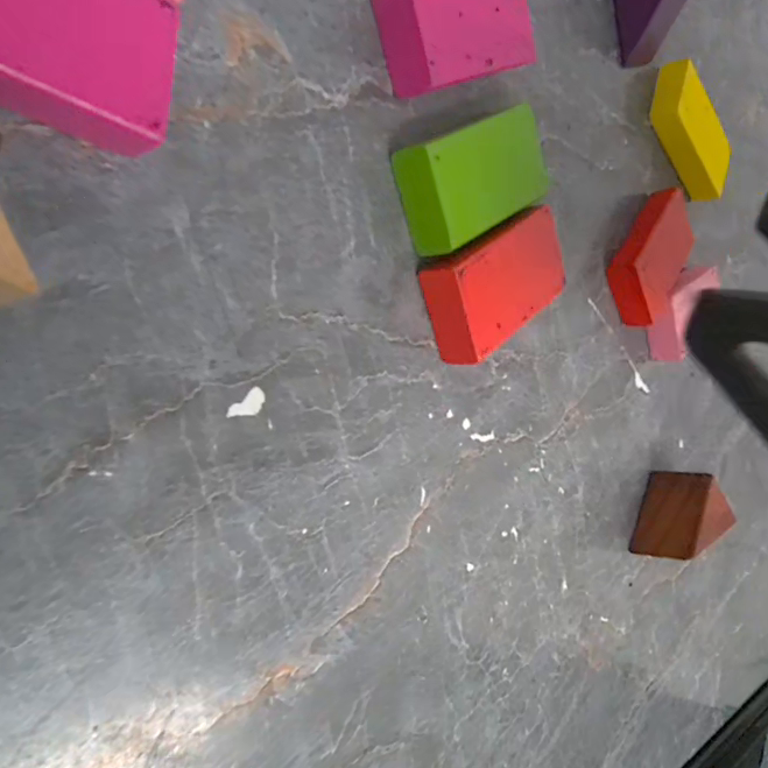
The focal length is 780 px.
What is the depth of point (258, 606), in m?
0.194
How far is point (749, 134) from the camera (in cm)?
47.6
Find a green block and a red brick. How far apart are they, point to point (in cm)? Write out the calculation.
Green block: at (476, 176), depth ≈ 23.8 cm
Red brick: at (498, 282), depth ≈ 24.6 cm
Offset in the image plane ≈ 3.0 cm
Depth offset = 24.6 - 23.8 = 0.8 cm
Straight-line distance = sqrt(offset in the image plane^2 + depth offset^2) = sqrt(3.0^2 + 0.8^2) = 3.1 cm
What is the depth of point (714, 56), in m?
0.428
